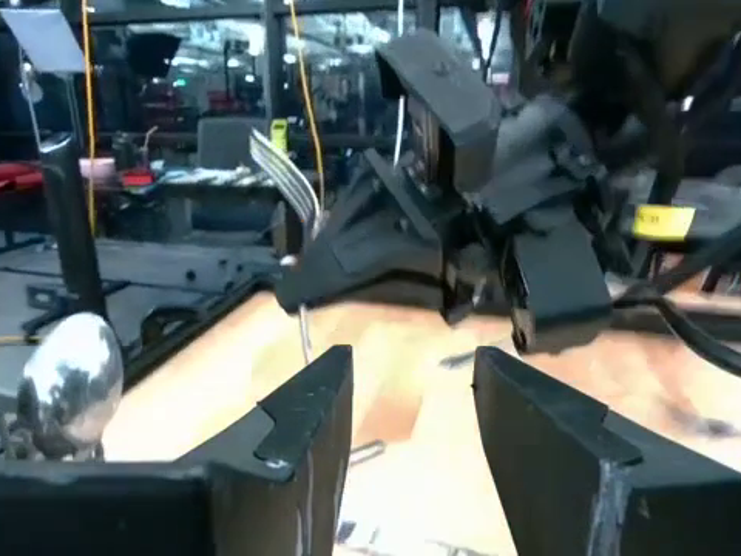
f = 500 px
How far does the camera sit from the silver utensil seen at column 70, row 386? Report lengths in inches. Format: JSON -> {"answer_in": 8}
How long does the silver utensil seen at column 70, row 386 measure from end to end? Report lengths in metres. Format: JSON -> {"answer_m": 0.06}
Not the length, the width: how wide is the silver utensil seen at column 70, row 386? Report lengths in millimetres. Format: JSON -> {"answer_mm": 40}
